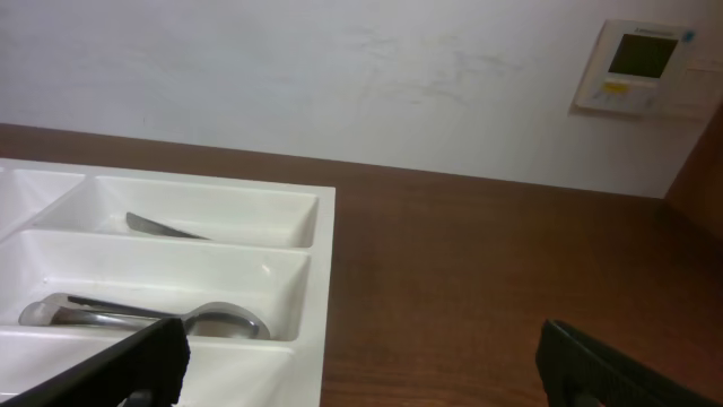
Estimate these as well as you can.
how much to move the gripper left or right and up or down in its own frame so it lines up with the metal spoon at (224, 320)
10.8cm left, 13.7cm down

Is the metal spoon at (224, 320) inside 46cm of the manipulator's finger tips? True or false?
true

